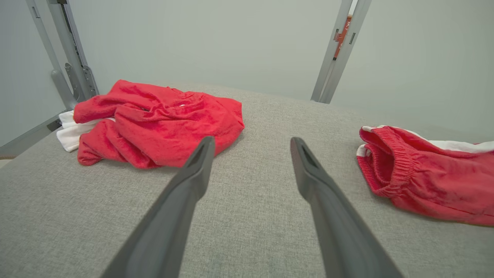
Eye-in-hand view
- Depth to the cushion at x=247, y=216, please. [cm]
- About 19.1 cm from the camera.
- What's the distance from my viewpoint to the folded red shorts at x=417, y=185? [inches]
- Close to 7.6 in.
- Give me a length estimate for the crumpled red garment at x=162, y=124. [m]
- About 0.267 m, I think.
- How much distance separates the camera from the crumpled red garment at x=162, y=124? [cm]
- Roughly 22.1 cm from the viewpoint.
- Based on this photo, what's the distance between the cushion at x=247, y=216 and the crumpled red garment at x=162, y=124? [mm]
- Roughly 142 mm in a straight line.
